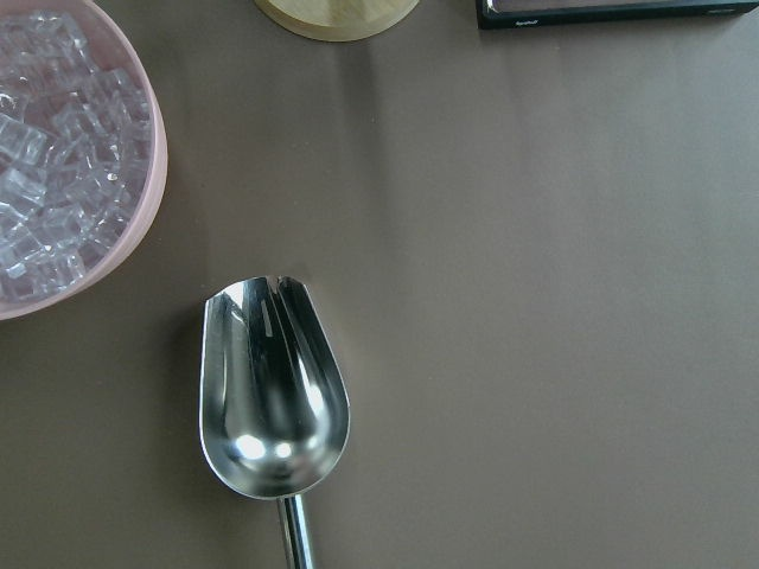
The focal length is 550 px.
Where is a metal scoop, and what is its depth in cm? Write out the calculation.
Pixel: (275, 409)
Endpoints: (201, 423), (349, 423)
Apparent size = 349 − 201 = 148 px
Actual size ≈ 9.7 cm
Distance = focal length × actual size / apparent size = 550 × 9.7 / 148 = 36.0 cm
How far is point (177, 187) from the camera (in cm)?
39.7
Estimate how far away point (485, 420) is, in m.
0.401
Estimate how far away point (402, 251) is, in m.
0.402
